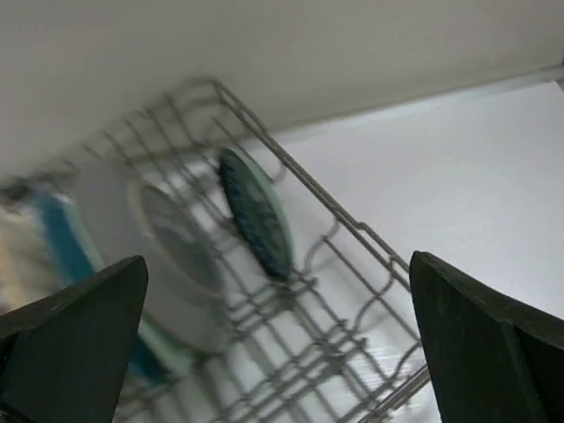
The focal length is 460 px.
Query: Which is farther from the spot the photo was taken from, the small dark plate at column 258, row 214 or the blurred pale plate at column 166, row 259? Reply in plain English.
Result: The small dark plate sits farther back.
Query: Pixel column 181, row 63 — depth? Reply in plain English.
Result: Approximately 55.6cm.
Query: Camera-to-pixel column 467, row 8 range? Reply in plain English.
Result: Pixel column 467, row 8 sits about 53.7cm away.
Query: Is pixel column 507, row 413 set back farther from the camera than pixel column 218, row 382? True or false?
Result: False.
Query: What's the distance to pixel column 262, row 240 from the camera position? Reply in plain English.
Result: About 48.0cm.
Query: What depth does the camera see pixel column 287, row 205 at? Reply in plain English.
Result: About 56.2cm.
Query: Depth estimate for pixel column 181, row 163, please. Reply in plain English.
Result: Depth: 63.1cm.
Query: Can you estimate how far the blurred pale plate at column 166, row 259 is from the small dark plate at column 258, row 214? Reply in plain English.
Result: Estimated: 12.8cm.
